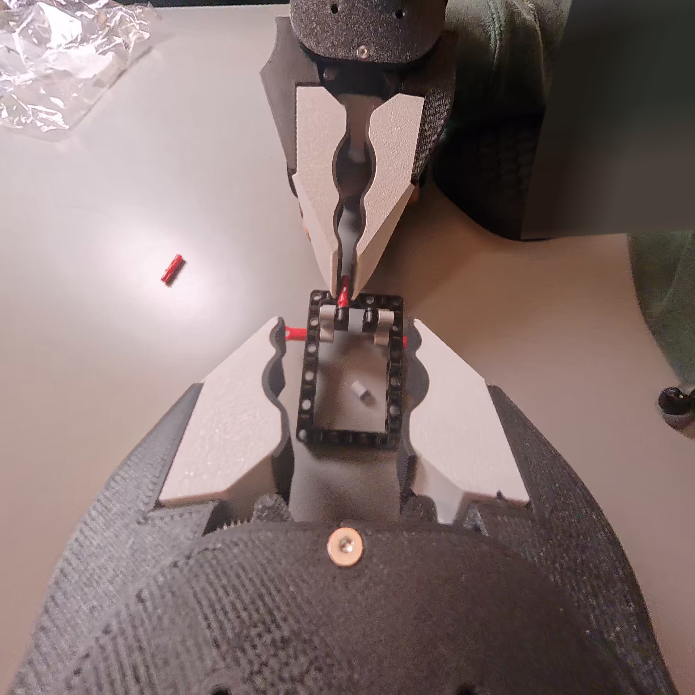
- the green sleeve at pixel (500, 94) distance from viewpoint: 229 millimeters
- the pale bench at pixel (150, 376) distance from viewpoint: 178 millimeters
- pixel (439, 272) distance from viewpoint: 213 millimeters
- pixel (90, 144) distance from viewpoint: 273 millimeters
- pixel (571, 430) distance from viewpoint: 167 millimeters
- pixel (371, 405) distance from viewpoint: 172 millimeters
